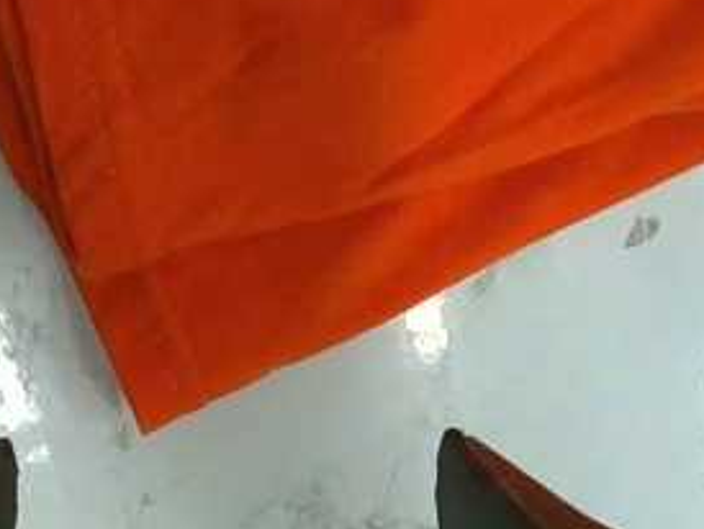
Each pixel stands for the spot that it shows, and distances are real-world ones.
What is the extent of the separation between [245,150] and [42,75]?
0.044 meters

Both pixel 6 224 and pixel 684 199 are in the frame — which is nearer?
pixel 6 224

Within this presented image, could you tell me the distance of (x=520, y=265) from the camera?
26.5 cm

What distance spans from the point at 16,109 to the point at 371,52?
72 mm

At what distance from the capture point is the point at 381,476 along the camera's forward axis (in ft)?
0.892

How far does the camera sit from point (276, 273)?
0.227 m

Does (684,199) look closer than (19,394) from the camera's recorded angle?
No

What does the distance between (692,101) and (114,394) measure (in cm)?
15.1

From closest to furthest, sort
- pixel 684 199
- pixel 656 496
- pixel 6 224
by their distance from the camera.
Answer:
1. pixel 6 224
2. pixel 684 199
3. pixel 656 496

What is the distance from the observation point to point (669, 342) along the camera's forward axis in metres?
0.292

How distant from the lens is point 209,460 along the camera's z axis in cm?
25.1

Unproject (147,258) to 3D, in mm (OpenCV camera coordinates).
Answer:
(-43, -1, 209)

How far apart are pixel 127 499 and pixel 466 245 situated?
0.105 m

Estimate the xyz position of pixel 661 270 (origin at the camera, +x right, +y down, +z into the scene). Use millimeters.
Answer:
(82, 2, 282)

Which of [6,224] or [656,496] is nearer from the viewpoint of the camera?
[6,224]

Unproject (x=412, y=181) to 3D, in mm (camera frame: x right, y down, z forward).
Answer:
(12, -18, 225)

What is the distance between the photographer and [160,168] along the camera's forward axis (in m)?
0.204

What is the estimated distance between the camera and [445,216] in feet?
0.797

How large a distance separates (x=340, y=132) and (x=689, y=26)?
0.084m

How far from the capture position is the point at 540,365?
0.913 ft

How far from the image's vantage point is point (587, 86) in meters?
0.231

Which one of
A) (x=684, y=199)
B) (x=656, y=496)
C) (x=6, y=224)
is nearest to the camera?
(x=6, y=224)
